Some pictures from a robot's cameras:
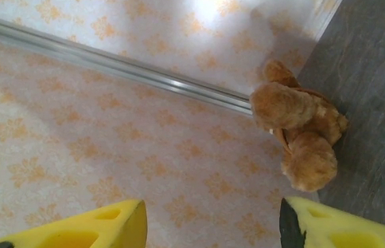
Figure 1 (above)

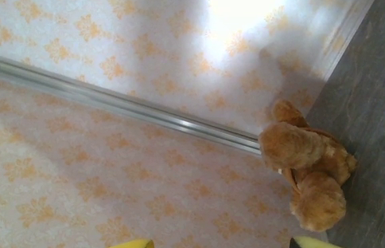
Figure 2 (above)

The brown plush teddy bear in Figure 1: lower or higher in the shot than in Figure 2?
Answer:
Higher.
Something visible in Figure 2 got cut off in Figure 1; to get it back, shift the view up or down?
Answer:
Up.
